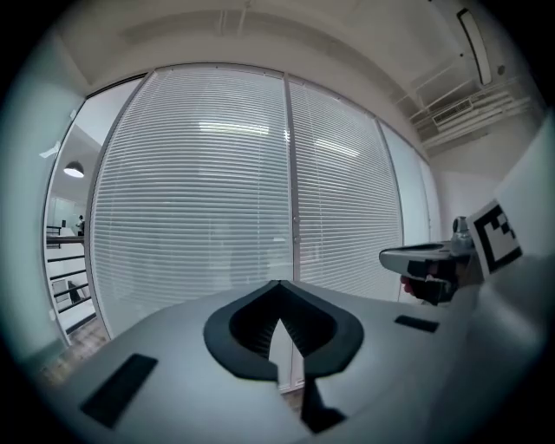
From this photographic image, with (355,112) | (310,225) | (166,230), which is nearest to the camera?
(166,230)

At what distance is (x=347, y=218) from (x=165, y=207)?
88.1cm

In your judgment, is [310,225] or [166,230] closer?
[166,230]

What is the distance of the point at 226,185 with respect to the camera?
20.55 inches

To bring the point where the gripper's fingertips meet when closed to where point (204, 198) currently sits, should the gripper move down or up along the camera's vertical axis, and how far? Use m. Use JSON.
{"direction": "up", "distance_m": 0.147}

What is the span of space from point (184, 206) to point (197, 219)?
0.077 metres

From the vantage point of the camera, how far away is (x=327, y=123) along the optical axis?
2.348ft

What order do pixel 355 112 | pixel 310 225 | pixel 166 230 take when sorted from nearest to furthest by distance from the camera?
pixel 166 230 → pixel 310 225 → pixel 355 112

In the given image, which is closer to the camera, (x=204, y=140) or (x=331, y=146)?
(x=204, y=140)

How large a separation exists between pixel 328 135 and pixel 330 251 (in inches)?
27.43

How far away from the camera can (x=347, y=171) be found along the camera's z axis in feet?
2.354

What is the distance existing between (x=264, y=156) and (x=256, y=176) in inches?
4.35

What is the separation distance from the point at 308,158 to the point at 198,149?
0.537 metres

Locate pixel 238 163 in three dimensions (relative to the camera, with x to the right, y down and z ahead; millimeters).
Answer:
(-181, -256, 541)

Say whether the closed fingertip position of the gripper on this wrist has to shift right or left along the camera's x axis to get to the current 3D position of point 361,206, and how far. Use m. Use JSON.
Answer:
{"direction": "right", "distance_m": 0.499}

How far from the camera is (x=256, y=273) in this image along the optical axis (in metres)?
0.519

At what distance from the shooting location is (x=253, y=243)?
538 mm

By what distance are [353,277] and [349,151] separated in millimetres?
794

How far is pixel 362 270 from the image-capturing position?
700 millimetres

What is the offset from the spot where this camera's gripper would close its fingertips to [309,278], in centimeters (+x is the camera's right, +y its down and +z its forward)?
(13.7, 22.4, 47.8)

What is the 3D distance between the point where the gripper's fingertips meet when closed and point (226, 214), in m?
0.467

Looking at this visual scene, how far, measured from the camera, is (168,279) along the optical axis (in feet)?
1.336

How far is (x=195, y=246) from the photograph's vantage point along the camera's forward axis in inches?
18.13

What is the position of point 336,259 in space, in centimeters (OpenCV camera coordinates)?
(30.9, 20.7, 64.9)

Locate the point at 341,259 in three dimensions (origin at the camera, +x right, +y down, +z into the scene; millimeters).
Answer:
(339, 211, 657)

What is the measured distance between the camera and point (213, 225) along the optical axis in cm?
49.2
